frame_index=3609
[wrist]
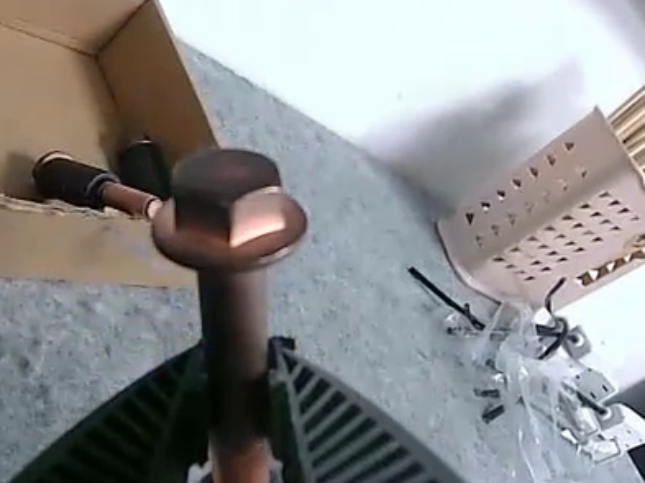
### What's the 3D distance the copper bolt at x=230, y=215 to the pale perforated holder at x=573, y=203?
50.5 cm.

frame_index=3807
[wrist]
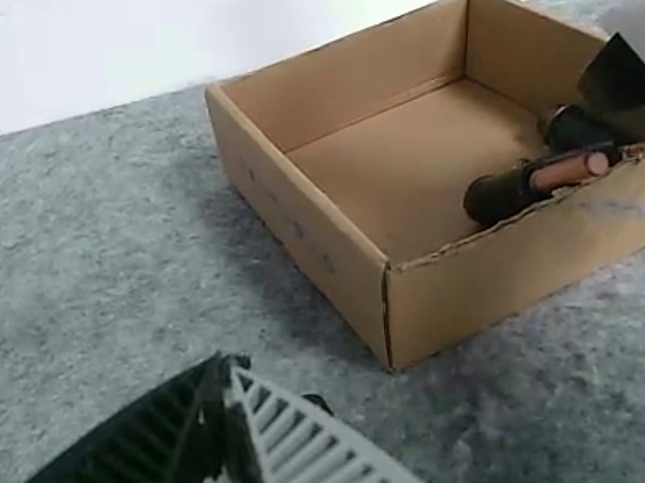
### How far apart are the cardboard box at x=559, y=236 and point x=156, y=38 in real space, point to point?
27.6 cm.

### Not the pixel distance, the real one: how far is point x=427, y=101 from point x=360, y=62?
4.6 cm.

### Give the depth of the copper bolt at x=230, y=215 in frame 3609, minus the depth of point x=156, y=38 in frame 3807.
-32.8 cm.

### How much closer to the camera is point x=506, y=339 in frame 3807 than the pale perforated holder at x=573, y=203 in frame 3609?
30.5 cm.

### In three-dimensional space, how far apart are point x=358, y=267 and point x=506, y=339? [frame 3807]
6.2 cm.

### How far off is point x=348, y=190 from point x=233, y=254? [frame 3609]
45.8 cm.

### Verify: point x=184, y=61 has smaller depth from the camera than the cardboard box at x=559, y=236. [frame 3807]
No.

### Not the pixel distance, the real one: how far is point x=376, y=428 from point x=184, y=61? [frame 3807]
28.3 cm.

